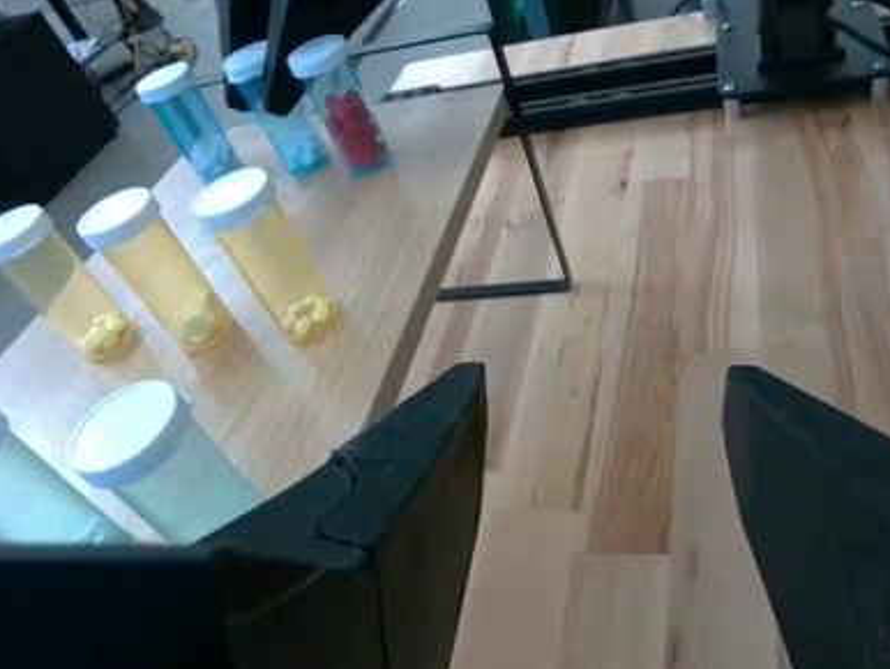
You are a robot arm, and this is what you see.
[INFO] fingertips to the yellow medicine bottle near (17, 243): 0.258m.
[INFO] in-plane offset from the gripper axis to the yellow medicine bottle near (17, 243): 0.203m left, 0.026m down.
